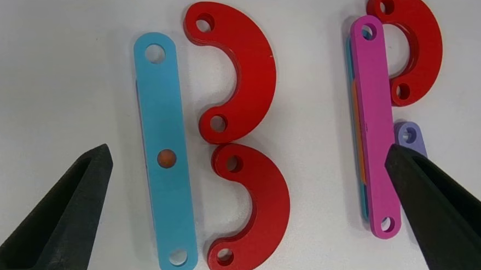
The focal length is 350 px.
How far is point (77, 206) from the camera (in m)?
0.091
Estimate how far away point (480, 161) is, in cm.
24.1
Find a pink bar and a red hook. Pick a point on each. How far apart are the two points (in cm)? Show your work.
Pink bar: at (367, 48), depth ≈ 19.9 cm
Red hook: at (233, 34), depth ≈ 18.2 cm
Gap in the image plane ≈ 7.6 cm
Depth gap = 19.9 - 18.2 = 1.7 cm
Distance = sqrt(gap in the image plane^2 + depth gap^2) = sqrt(7.6^2 + 1.7^2) = 7.8 cm
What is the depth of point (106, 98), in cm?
17.5
